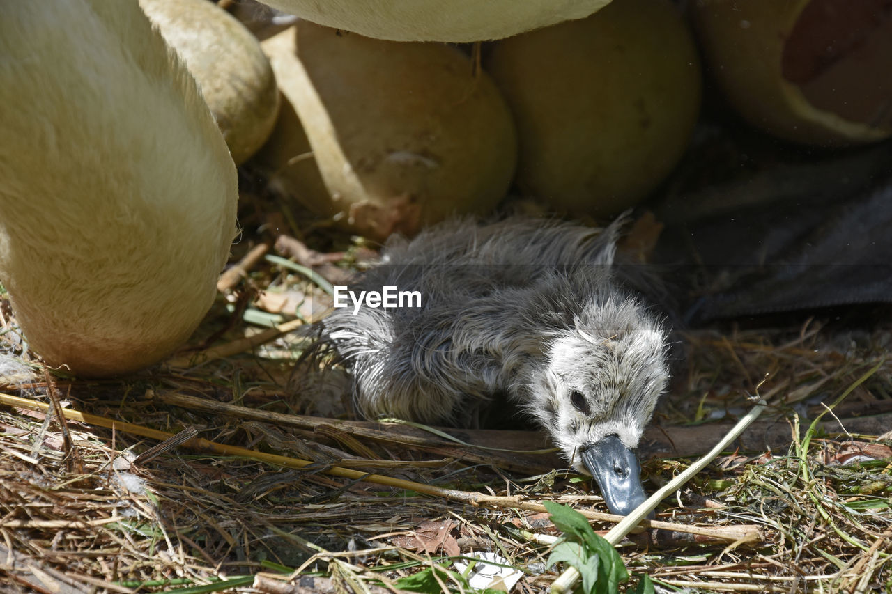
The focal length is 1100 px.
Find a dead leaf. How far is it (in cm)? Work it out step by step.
Location: (431, 537)
Edges: (391, 540), (454, 537)
Apparent size = √((454 - 391)² + (540 - 537)²) = 63 px
True size ≈ 2.1 cm
Distance = focal length × true size / apparent size = 1100 × 2.1 / 63 = 36.7 cm
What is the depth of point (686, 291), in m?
0.529
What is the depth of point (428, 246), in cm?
49.7
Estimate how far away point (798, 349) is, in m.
0.502
